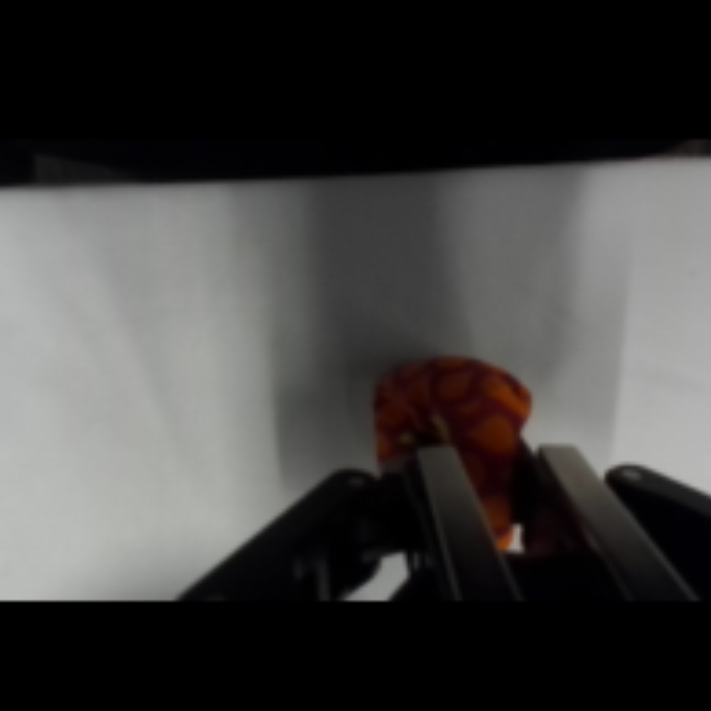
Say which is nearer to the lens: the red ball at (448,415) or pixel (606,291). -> The red ball at (448,415).
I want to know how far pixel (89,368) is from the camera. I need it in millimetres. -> 171 mm.
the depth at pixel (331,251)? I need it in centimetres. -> 16.6 cm.
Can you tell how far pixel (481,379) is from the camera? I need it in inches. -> 5.4 in.
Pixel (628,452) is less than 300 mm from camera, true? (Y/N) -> Y.
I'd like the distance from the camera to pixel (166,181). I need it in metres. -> 0.164 m.
